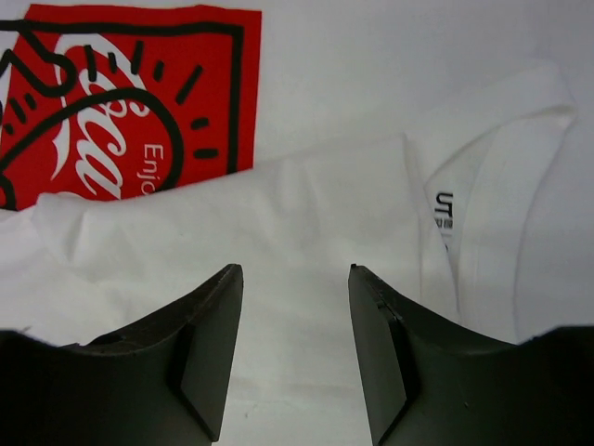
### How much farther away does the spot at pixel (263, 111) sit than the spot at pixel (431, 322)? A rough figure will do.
About 135 mm

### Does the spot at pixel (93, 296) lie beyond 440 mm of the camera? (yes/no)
No

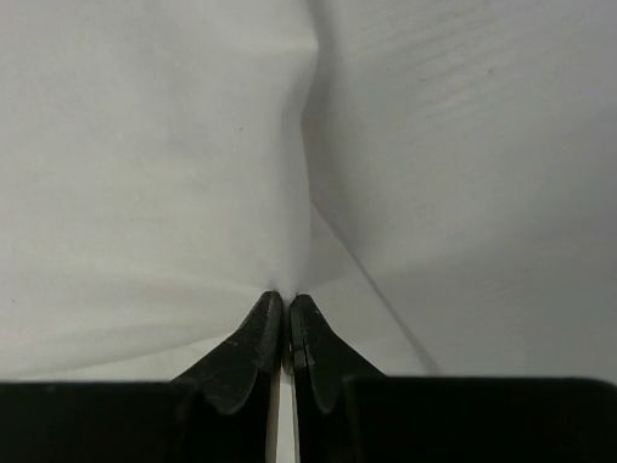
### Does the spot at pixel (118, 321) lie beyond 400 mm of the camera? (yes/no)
No

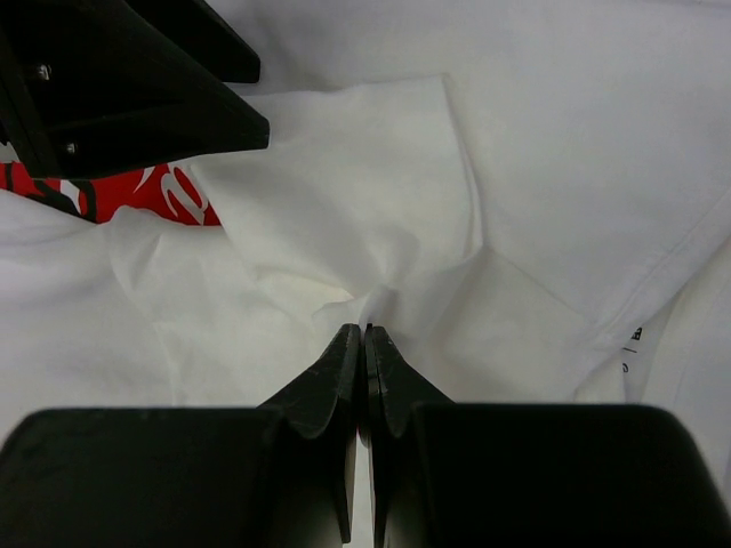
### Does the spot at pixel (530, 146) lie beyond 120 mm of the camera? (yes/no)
Yes

